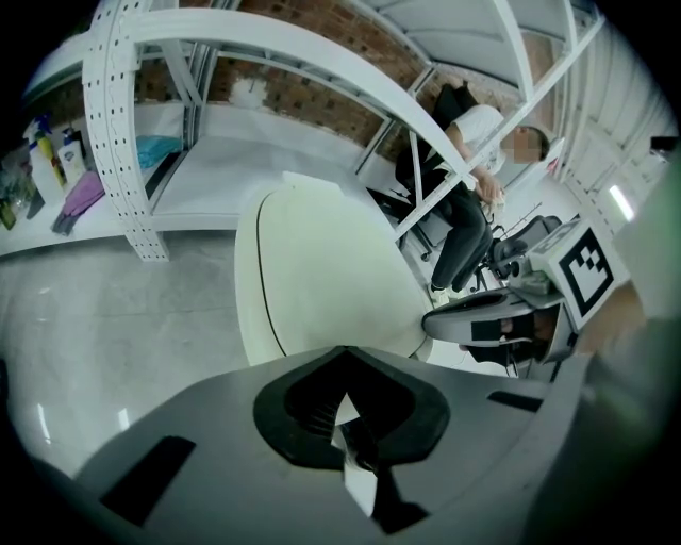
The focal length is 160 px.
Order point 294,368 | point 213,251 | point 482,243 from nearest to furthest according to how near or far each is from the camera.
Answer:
point 294,368, point 213,251, point 482,243

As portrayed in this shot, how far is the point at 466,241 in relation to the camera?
2.239 feet

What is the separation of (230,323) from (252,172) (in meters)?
0.511

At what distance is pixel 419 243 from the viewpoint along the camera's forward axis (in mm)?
1356

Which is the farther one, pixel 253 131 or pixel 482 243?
pixel 482 243

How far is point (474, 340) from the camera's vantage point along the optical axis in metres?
0.109

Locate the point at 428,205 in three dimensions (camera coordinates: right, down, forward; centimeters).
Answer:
(37.4, -28.6, 63.0)

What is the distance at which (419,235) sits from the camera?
115.7 centimetres

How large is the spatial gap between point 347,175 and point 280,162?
0.413 meters

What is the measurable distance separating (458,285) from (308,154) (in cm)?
132.8

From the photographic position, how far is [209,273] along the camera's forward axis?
40.9cm

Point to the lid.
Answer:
(320, 278)

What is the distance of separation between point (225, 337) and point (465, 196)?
3.689 ft

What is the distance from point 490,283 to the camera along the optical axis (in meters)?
1.692

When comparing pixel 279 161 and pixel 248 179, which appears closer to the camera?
pixel 248 179

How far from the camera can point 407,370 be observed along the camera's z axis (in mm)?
68

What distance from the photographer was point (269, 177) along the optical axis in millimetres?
516

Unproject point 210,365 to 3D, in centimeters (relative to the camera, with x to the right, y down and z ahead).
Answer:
(-32.9, 23.5, 29.6)
